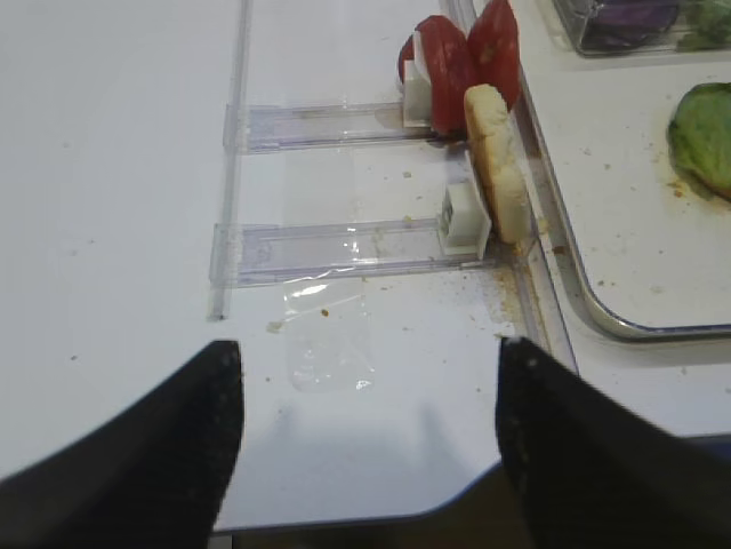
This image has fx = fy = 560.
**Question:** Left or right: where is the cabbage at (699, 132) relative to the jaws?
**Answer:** right

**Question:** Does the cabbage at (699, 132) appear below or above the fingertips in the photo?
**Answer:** above

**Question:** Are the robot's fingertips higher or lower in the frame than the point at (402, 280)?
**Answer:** lower

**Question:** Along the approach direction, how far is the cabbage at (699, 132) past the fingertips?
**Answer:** 21 cm

